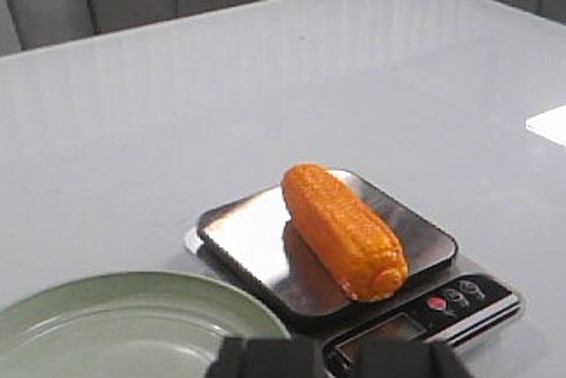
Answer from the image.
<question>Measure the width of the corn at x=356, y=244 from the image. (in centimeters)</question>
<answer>4.4 cm.</answer>
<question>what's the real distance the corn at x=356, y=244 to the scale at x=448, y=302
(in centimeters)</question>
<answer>7.9 cm.</answer>
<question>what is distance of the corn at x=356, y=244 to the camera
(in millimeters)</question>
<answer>502 mm.</answer>
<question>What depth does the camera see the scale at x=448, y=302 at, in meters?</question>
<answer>0.539 m.</answer>
